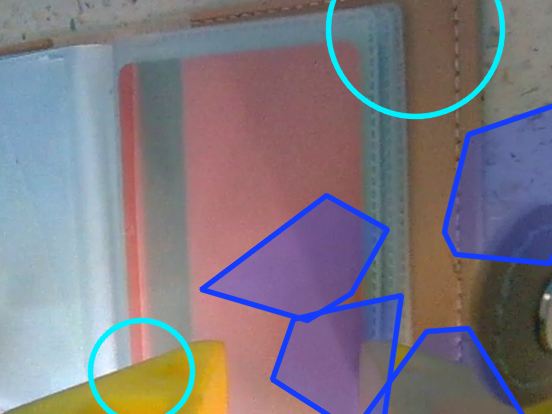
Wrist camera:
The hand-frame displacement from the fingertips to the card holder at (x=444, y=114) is 3 centimeters right, 4 centimeters up and 2 centimeters forward.
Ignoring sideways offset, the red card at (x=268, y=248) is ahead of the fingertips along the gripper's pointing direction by 2 centimeters.
